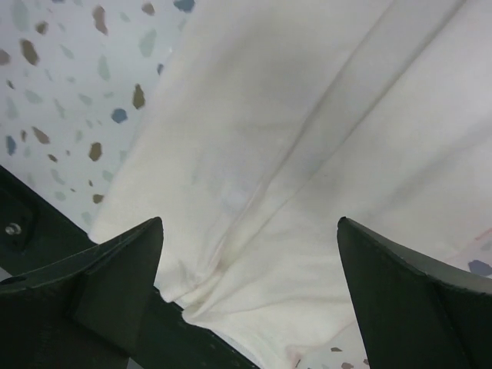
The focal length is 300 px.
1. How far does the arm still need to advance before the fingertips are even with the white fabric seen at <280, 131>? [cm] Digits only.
9
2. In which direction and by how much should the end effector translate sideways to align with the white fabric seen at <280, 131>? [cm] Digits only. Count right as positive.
+2
